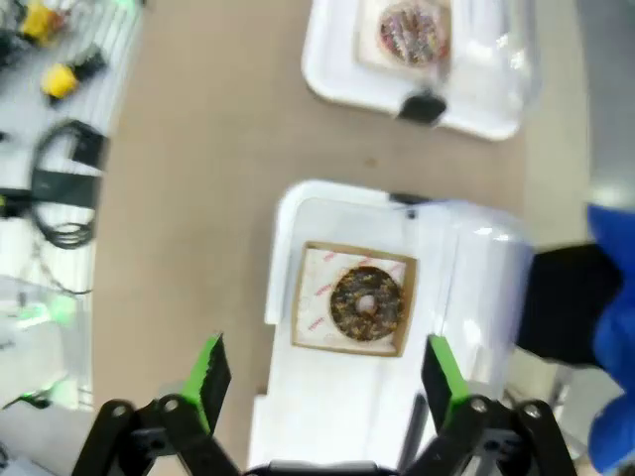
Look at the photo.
**Depth estimate for the spot at pixel (32,172), please.
A. 25.0 cm
B. 53.5 cm**
B.

**At what distance from the camera does the spot at pixel (247,21) appear?
A. 85.6 cm
B. 172.0 cm
C. 42.6 cm**
C.

**In this picture, how far from the camera is the spot at pixel (211,310)?
A. 74.1 cm
B. 44.5 cm
C. 16.1 cm
D. 26.7 cm**
B.

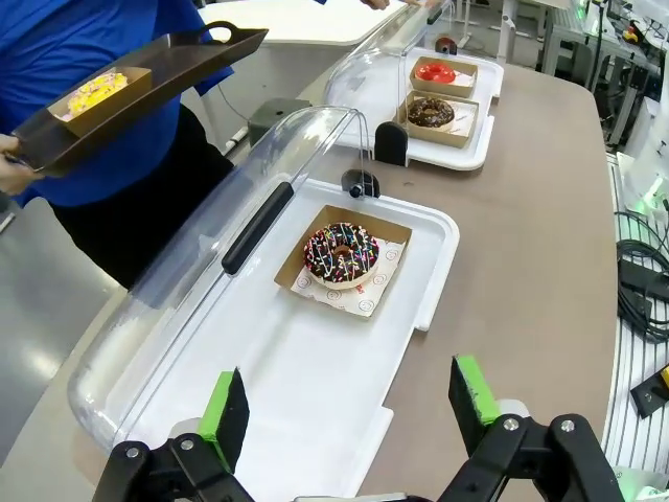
**Depth estimate for the spot at pixel (30,293), please.
A. 105.4 cm
B. 65.4 cm
C. 273.4 cm
D. 169.8 cm**
D.

**At what distance from the camera does the spot at pixel (570,44) appear?
A. 227.2 cm
B. 656.6 cm
C. 133.6 cm
D. 386.2 cm**
A.

**In this picture, how far from the camera is the spot at pixel (486,323)?
A. 43.4 cm
B. 79.3 cm**
A.

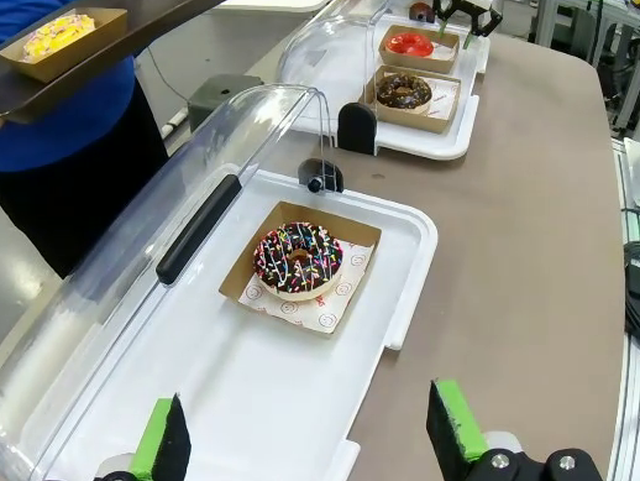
**Depth estimate for the spot at pixel (12,422), please.
A. 40.4 cm
B. 6.7 cm
C. 22.1 cm
D. 12.1 cm**
C.

**At what distance from the camera does the spot at pixel (331,47) appear?
A. 56.4 cm
B. 227.4 cm
C. 113.3 cm**
A.

**In this picture, how far from the camera is the spot at pixel (419,231)?
A. 95.6 cm
B. 26.8 cm
C. 14.2 cm
D. 50.6 cm**
D.

